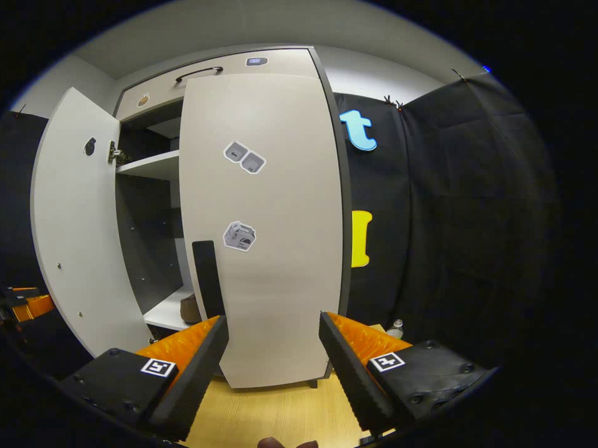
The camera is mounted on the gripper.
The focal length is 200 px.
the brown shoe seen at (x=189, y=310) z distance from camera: 36.5 cm
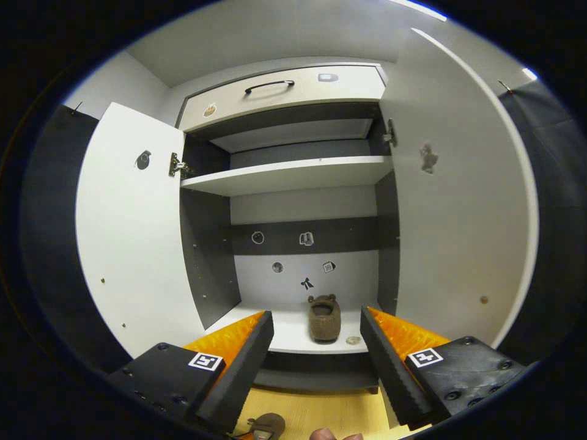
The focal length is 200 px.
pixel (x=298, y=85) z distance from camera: 34.8 cm
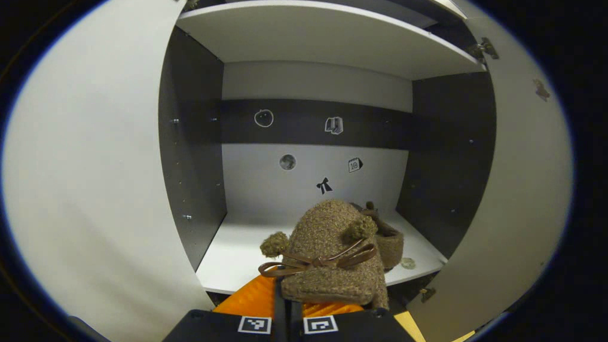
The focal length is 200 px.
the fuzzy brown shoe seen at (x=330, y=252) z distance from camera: 12.6 cm
